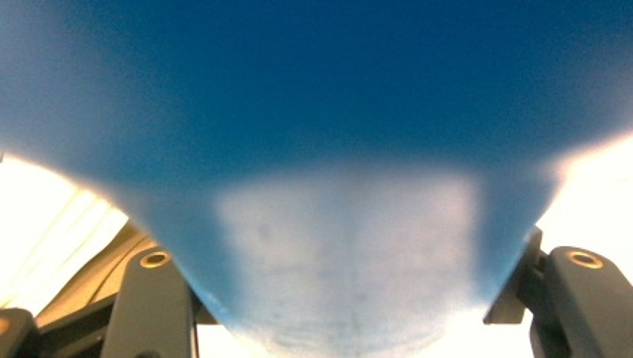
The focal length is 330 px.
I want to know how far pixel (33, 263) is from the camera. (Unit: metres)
0.255 metres
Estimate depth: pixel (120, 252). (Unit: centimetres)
29.8 centimetres
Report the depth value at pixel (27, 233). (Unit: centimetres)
24.7 centimetres
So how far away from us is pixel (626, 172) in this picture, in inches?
7.2 inches
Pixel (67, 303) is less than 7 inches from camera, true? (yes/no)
no
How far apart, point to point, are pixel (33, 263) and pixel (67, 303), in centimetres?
4.2 centimetres
